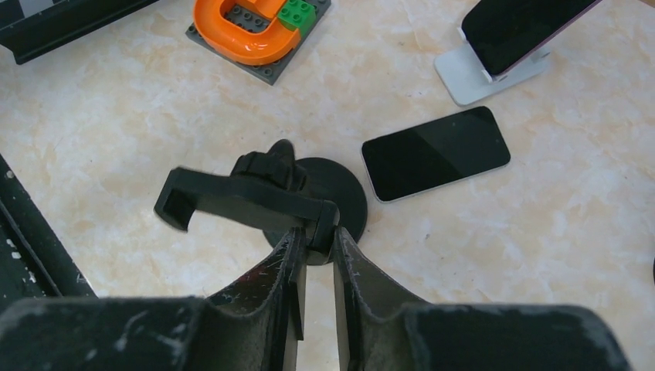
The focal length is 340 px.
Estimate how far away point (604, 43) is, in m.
0.375
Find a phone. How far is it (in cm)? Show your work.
Pixel: (451, 148)
Edge pixels: (368, 174), (501, 133)
Apparent size = √((501 - 368)² + (174 - 133)²) = 139 px
Actual size ≈ 14.6 cm
Distance = focal length · actual size / apparent size = 340 · 14.6 / 139 = 35.7 cm
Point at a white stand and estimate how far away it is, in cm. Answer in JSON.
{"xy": [470, 83], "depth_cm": 36.6}
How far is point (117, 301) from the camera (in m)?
0.034
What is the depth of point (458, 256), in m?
0.338
